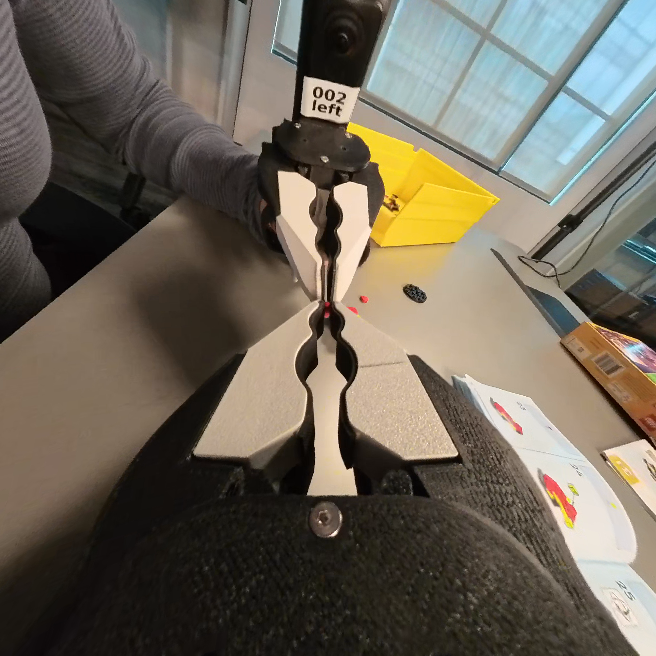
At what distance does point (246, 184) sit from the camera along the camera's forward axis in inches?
10.79

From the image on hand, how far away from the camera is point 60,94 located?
0.256 metres

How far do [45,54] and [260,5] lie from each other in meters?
2.634

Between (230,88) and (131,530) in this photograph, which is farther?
(230,88)

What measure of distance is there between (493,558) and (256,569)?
0.127ft

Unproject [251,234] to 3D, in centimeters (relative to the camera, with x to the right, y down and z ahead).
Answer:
(-8.4, -10.2, 30.3)

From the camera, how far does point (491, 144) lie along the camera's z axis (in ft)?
8.307

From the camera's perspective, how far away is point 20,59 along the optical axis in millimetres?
166

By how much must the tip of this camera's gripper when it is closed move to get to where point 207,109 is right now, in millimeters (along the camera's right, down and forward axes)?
(-962, -1725, 2041)

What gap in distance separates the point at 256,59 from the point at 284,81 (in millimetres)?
232

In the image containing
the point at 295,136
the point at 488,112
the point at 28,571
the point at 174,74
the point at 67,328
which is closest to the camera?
the point at 28,571

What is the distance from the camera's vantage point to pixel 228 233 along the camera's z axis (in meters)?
0.291

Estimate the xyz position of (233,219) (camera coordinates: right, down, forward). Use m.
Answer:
(-0.108, -0.124, 0.314)

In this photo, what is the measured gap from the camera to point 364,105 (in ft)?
7.523

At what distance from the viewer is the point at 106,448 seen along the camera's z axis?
0.131 meters

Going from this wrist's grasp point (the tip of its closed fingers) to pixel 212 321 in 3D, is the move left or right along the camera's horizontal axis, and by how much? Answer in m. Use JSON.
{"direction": "left", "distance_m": 0.086}

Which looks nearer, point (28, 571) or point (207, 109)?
point (28, 571)

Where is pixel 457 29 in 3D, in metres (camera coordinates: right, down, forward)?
(0.967, -2.225, 2.052)

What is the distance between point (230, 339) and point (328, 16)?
0.198 meters

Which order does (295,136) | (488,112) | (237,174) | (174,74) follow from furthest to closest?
(488,112)
(174,74)
(237,174)
(295,136)

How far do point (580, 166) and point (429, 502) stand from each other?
385.7 centimetres

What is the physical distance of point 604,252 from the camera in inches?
108.07

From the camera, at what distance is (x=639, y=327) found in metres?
3.030

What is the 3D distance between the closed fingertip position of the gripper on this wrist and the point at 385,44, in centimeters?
294.6

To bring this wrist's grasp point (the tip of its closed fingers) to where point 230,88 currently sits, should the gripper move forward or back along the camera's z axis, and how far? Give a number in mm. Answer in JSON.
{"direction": "forward", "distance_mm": 1960}

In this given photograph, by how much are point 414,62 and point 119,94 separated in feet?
9.197

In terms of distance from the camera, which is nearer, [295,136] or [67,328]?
[67,328]
